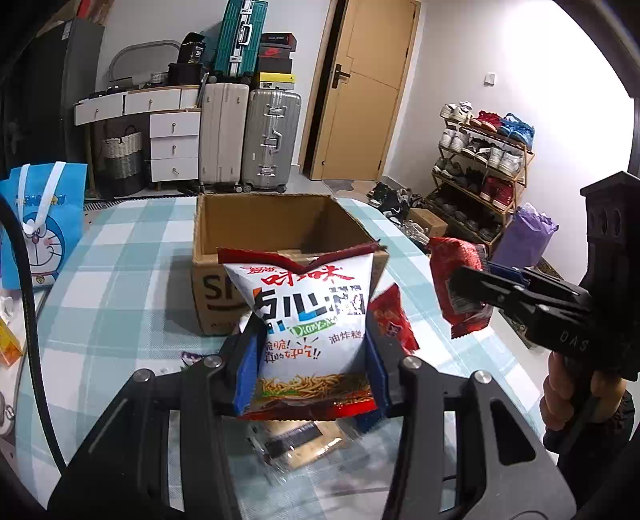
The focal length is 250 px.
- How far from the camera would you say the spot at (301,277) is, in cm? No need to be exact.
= 11
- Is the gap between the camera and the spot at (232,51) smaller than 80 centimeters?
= no
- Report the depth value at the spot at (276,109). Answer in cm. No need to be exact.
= 154
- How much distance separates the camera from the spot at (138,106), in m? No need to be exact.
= 1.13
